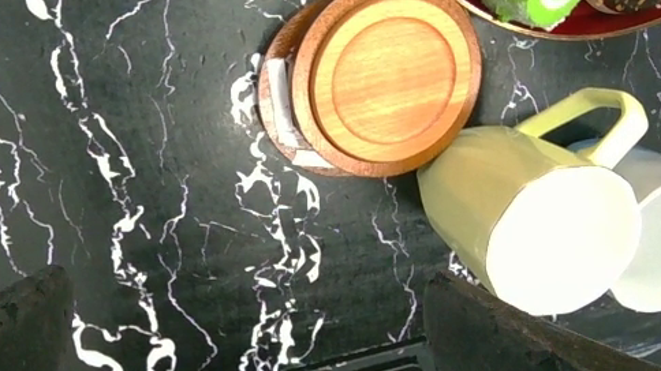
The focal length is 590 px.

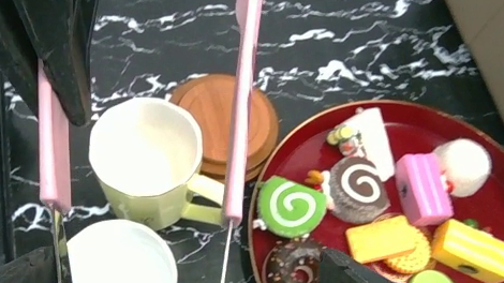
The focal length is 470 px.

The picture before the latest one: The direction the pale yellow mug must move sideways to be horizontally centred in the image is left.
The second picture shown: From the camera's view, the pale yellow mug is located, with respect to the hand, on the left.
